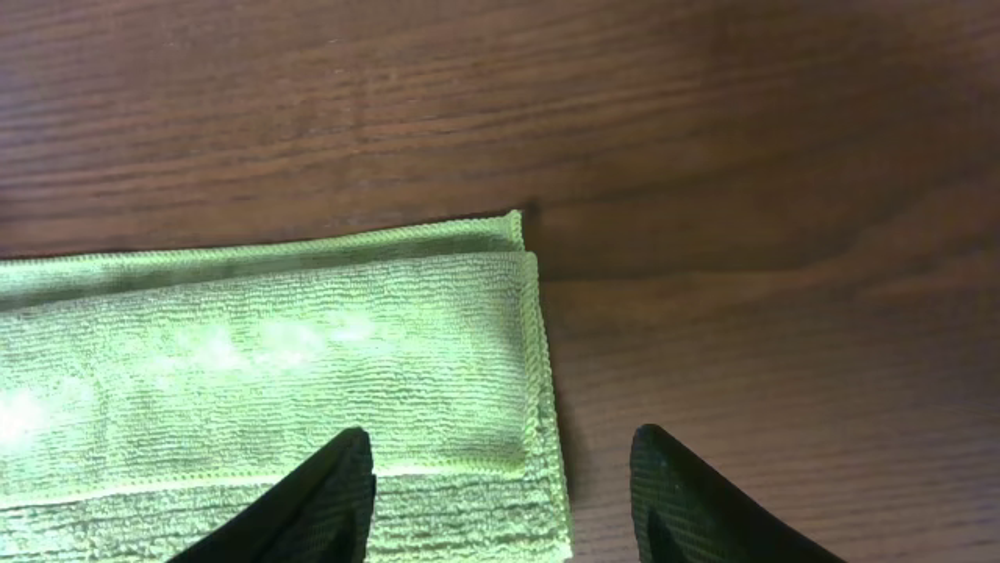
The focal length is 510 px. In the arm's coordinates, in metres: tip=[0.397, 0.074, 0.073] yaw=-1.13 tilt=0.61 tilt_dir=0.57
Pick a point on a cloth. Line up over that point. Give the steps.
Cloth: at (196, 360)
Spot straight below the gripper: (513, 430)
Error right in the picture ~ -0.106 m
Error up in the picture ~ 0.020 m
Picture right, in the arm's axes = (cos(yaw), sin(yaw)) = (cos(-1.13), sin(-1.13)) = (0.427, -0.904)
Picture up, in the arm's axes = (-sin(yaw), cos(yaw)) = (0.904, 0.427)
Move = error right * picture right + error up * picture up = -0.106 * (0.427, -0.904) + 0.020 * (0.904, 0.427) = (-0.027, 0.104) m
Goal = tip + move = (0.397, 0.074) + (-0.027, 0.104) = (0.370, 0.178) m
Distance to move = sqrt((-0.027)**2 + 0.104**2) = 0.107 m
Lined up already (within 0.02 m)? 0.107 >= 0.02, so no
